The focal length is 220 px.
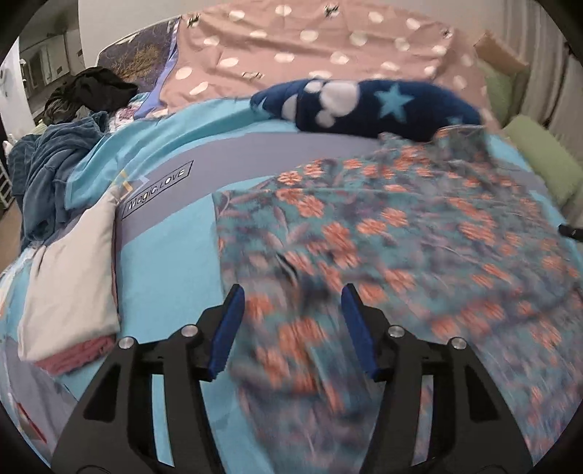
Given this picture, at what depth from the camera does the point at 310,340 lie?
0.348 feet

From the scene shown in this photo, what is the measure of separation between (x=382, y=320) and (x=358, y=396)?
1.81 inches

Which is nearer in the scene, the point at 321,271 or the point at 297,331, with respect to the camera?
the point at 297,331

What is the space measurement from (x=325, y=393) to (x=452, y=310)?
9.7 centimetres

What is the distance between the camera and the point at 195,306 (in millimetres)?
140

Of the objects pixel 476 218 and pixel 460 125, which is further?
pixel 460 125

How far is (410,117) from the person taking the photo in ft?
0.807

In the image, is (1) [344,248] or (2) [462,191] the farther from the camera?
(2) [462,191]

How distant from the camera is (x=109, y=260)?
0.205 metres

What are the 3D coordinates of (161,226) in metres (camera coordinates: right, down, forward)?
(-0.149, -0.004, 0.227)

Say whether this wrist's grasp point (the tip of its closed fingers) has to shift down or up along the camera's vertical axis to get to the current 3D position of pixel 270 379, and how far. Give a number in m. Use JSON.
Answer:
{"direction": "down", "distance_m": 0.037}

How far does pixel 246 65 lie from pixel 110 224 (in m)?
0.665

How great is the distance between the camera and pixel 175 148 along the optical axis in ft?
1.248

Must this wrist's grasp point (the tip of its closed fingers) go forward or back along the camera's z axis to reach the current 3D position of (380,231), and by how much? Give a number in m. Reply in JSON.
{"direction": "forward", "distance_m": 0.025}

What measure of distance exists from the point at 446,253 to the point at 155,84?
1.006 meters

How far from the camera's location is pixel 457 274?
0.130 m

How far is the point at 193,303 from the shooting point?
14.2cm

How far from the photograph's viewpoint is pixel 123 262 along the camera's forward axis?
23.0 centimetres

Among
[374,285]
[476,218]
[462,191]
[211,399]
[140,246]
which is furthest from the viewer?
[140,246]

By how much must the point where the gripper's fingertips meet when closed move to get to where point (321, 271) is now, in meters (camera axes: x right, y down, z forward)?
(0.019, -0.010, 0.004)

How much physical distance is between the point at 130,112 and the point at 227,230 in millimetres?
771

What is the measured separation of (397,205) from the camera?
0.174 metres

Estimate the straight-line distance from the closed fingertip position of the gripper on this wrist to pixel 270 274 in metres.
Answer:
0.015

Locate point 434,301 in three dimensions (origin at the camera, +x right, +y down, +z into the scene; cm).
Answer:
(9.3, 4.6, 11.8)

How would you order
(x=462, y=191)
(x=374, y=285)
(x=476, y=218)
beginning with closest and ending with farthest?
1. (x=374, y=285)
2. (x=476, y=218)
3. (x=462, y=191)

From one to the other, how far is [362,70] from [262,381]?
2.746 ft

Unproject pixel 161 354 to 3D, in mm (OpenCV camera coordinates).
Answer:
(-48, 46, 64)
